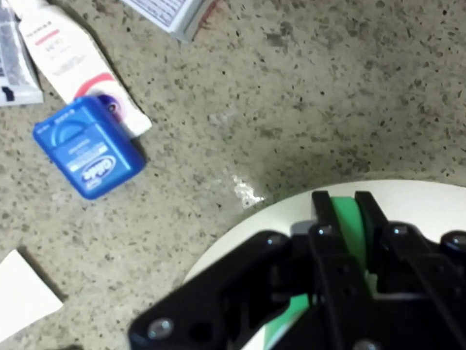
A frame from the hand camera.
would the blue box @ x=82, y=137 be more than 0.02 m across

yes

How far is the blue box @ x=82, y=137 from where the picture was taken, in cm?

19.7

